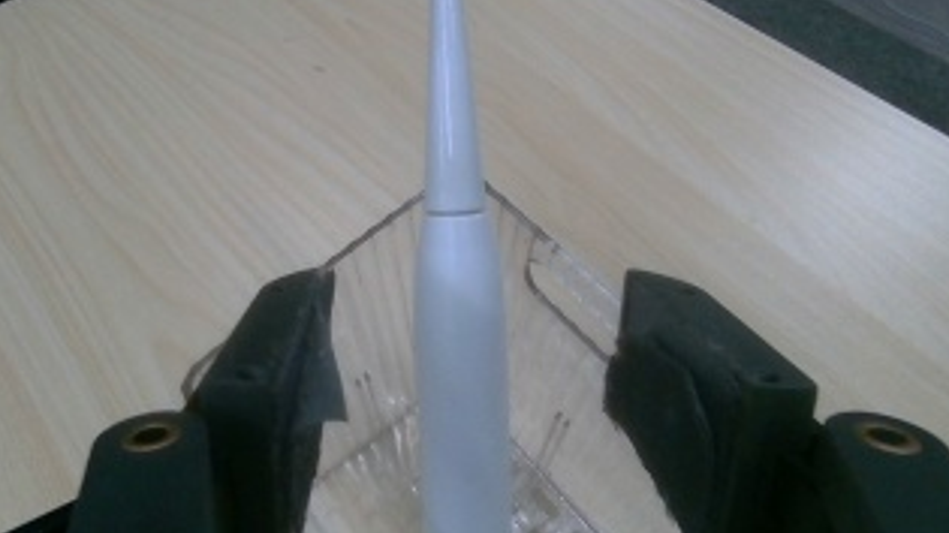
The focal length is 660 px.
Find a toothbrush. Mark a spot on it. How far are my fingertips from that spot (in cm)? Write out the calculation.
Where the fingertips would meet: at (466, 324), depth ≈ 11.2 cm
Toothbrush: at (453, 287), depth ≈ 15.7 cm
Forward = object depth - fingertip depth = 15.7 - 11.2 = 4.5 cm
Right of the fingertips ≈ 0.1 cm
Down from the fingertips ≈ -0.5 cm
Distance = √(forward² + right² + down²) = √(4.5² + 0.1² + (-0.5)²) = 4.5 cm
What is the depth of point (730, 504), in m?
0.07
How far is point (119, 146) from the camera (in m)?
0.34
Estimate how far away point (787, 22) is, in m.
1.34
